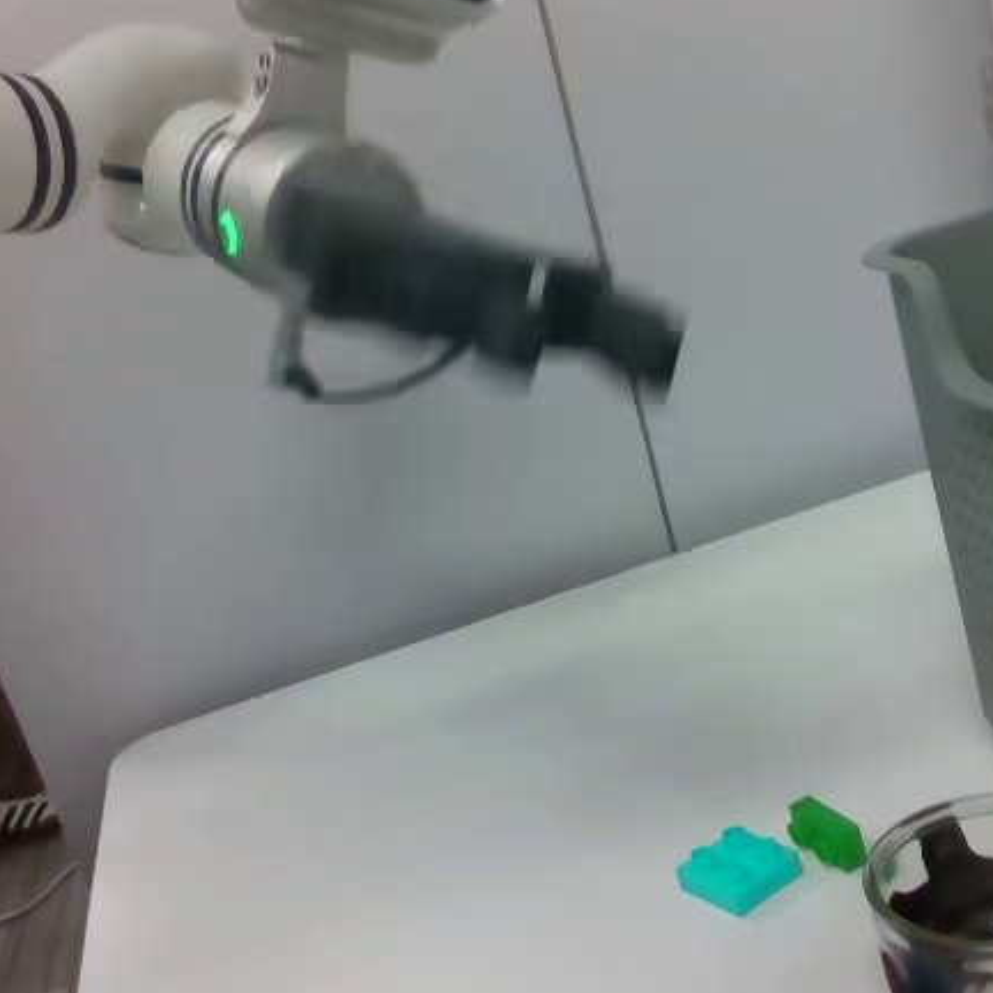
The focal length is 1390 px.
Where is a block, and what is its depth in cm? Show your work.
Position in the image: (741, 870)
Endpoints: (699, 897), (777, 841)
Size in the image = √((777 − 699)² + (897 − 841)²) = 96 px
Physical size ≈ 3.6 cm
Distance from the camera = focal length × physical size ÷ size in the image = 1390 × 3.6 ÷ 96 = 52.1 cm
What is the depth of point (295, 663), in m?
0.858
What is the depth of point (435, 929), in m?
0.533
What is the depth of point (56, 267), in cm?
77.3
